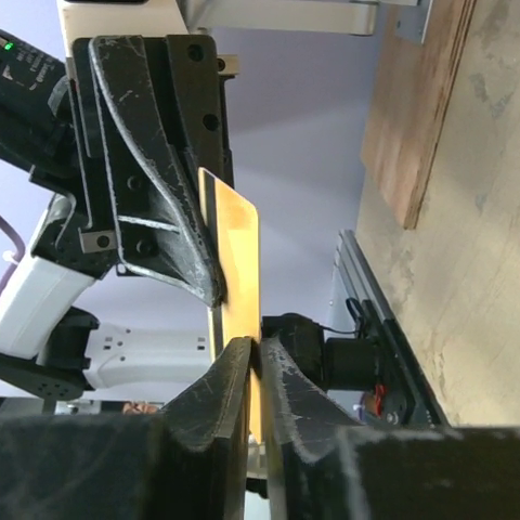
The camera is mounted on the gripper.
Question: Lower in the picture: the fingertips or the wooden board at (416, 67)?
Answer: the fingertips

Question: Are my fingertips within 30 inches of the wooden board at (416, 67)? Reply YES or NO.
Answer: YES

